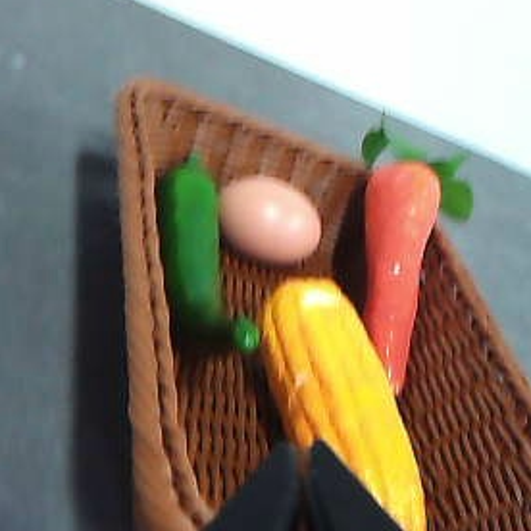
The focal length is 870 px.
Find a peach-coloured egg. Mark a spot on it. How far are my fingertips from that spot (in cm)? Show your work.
Where the fingertips would meet: at (310, 464), depth ≈ 12.3 cm
Peach-coloured egg: at (270, 222), depth ≈ 44.5 cm
Forward = object depth - fingertip depth = 44.5 - 12.3 = 32.2 cm
Right of the fingertips ≈ -1.8 cm
Down from the fingertips ≈ -4.6 cm
Straight-line distance = sqrt(forward^2 + right^2 + down^2) = sqrt(32.2^2 + (-1.8)^2 + (-4.6)^2) = 32.6 cm
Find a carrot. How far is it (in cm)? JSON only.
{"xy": [399, 266], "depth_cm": 45.3}
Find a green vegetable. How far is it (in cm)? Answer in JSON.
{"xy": [191, 245], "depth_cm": 38.8}
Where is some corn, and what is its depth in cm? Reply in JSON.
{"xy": [343, 393], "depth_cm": 33.4}
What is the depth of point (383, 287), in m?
0.445
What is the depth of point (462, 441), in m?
0.392
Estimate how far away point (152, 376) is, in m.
0.274
